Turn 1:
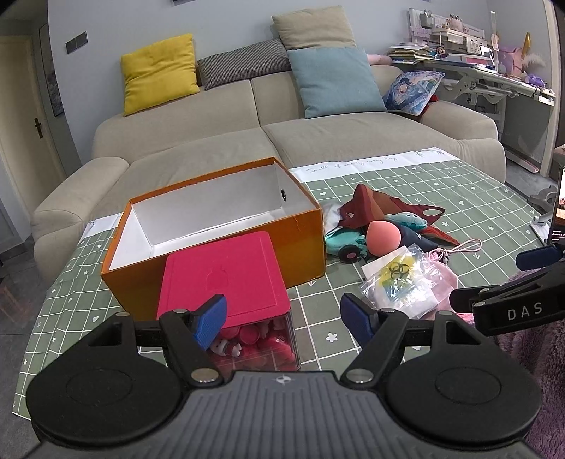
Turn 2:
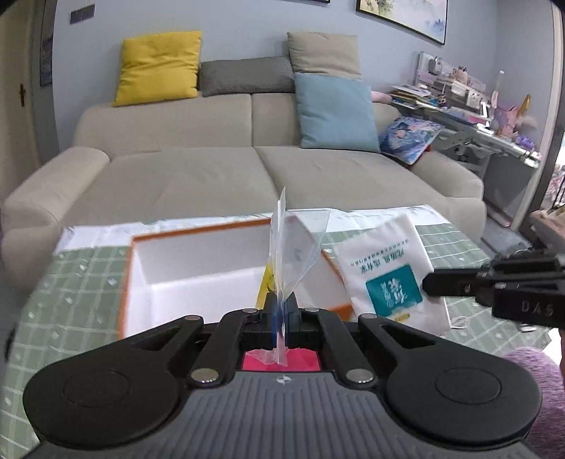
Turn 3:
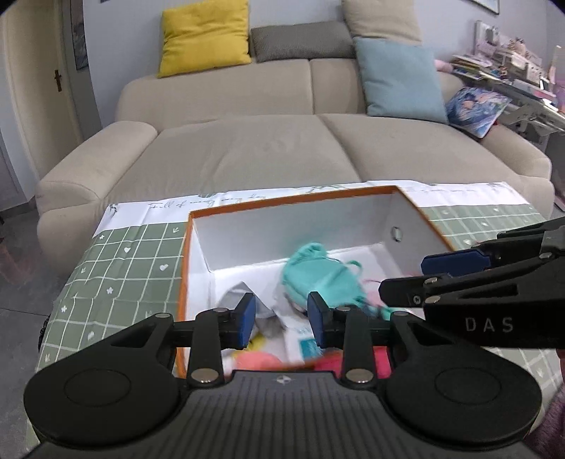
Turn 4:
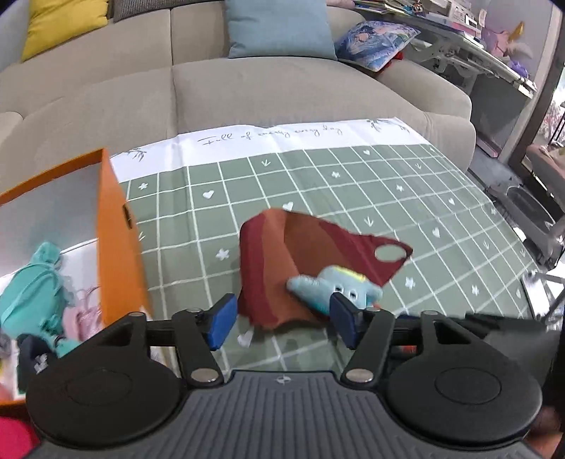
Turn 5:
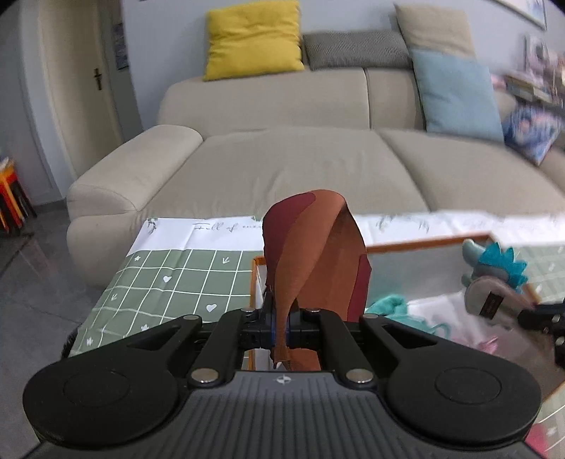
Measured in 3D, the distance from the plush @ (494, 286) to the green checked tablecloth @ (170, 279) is 42.2 centimetres.
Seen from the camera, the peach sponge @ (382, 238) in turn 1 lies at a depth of 34.4 centimetres.
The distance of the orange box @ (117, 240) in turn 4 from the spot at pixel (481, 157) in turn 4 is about 199.5 centimetres.
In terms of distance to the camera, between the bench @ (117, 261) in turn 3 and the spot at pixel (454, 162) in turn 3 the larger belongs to the spot at pixel (454, 162) in turn 3.
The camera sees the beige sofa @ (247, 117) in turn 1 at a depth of 121.0 centimetres.
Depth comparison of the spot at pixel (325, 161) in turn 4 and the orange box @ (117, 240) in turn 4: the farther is the spot at pixel (325, 161) in turn 4.
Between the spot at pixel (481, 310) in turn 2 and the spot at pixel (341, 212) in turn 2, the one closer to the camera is the spot at pixel (481, 310) in turn 2.
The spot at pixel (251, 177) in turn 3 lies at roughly 61.7 centimetres from the camera.
